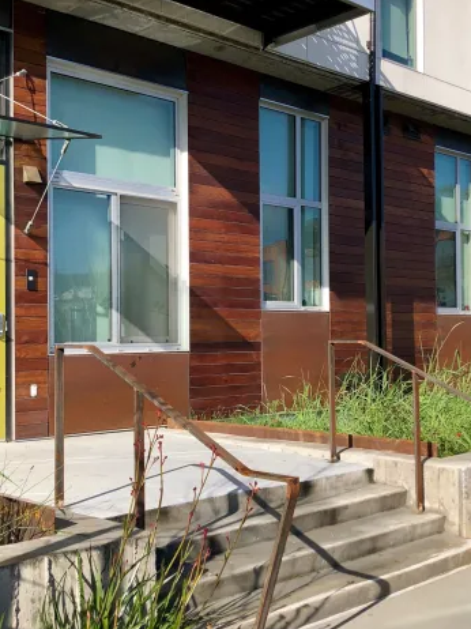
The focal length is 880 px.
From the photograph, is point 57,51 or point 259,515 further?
point 57,51

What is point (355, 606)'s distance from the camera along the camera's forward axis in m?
4.81

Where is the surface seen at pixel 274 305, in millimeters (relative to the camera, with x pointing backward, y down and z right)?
(-9816, -99, 431)

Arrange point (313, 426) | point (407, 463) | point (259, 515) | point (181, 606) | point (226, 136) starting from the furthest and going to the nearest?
point (226, 136)
point (313, 426)
point (407, 463)
point (259, 515)
point (181, 606)

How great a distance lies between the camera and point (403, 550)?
556 centimetres

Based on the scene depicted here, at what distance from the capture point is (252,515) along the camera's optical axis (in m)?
5.22

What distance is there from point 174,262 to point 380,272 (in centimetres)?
269

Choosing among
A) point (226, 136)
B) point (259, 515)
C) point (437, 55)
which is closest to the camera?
point (259, 515)

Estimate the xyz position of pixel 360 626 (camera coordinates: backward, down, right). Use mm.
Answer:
(-4525, 1591, 635)

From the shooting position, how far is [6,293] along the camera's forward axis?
752cm

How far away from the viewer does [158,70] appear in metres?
8.71

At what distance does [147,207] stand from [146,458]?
15.6 ft

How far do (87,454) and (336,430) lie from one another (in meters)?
2.07

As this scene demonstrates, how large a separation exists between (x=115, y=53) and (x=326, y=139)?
3.06 meters

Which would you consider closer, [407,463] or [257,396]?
[407,463]

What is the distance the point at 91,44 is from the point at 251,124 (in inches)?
83.6

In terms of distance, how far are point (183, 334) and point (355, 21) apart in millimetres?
4274

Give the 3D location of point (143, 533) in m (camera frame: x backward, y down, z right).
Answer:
(-4.08, 1.00, -0.42)

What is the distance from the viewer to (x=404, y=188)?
11.3 meters

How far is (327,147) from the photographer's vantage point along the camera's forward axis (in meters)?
10.4

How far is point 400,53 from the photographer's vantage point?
1092cm

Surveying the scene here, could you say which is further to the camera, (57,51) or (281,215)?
(281,215)

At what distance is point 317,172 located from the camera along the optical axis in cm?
1041
